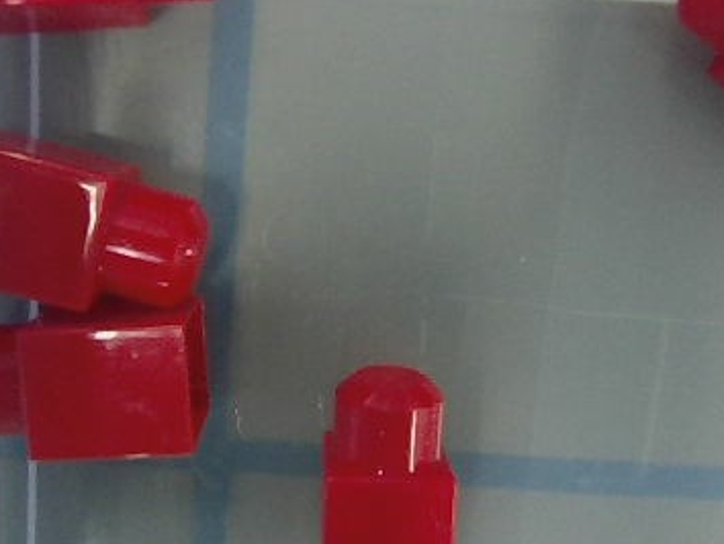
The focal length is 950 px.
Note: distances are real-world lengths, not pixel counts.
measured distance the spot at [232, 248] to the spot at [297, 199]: 21 millimetres
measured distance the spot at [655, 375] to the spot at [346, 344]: 84 millimetres
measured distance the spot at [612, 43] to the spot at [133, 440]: 151 millimetres
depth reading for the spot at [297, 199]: 241 millimetres
